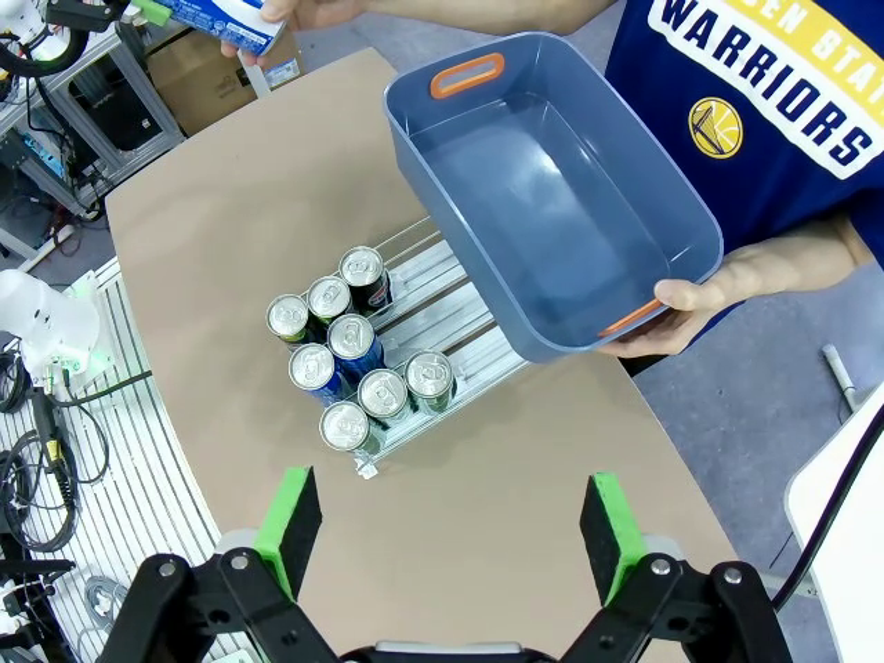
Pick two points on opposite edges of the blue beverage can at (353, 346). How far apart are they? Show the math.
Actual span ≈ 4.8 cm
Edges: (336, 357), (374, 335)
Span in pixels = √((374 - 336)² + (357 - 335)²) = 44 px
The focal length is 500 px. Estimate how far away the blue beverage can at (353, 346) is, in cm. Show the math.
Depth = focal length × actual span / span in pixels = 500 × 4.8 / 44 = 54.5 cm
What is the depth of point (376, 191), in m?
0.745
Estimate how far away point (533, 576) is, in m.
0.588
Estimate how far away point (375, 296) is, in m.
0.607
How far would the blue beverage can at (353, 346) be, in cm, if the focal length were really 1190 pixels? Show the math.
Depth = focal length × actual span / span in pixels = 1190 × 4.8 / 44 = 129.8 cm
